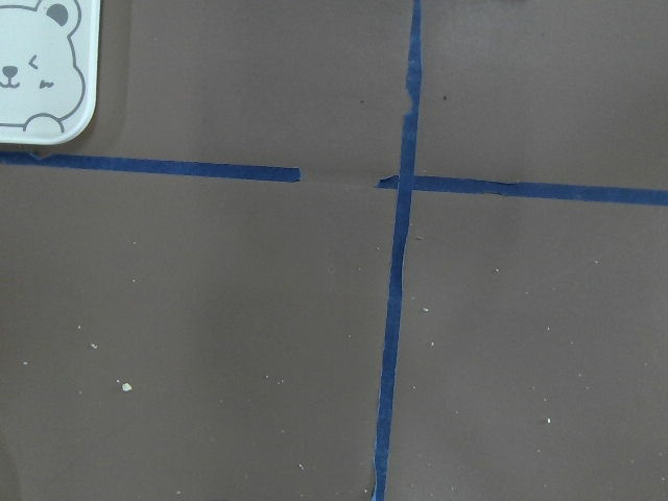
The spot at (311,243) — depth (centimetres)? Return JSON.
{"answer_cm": 33.6}

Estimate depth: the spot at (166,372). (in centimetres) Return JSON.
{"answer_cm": 35.1}

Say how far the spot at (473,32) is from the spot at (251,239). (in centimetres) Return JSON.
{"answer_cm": 20.5}

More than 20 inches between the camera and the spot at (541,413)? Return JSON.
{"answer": false}

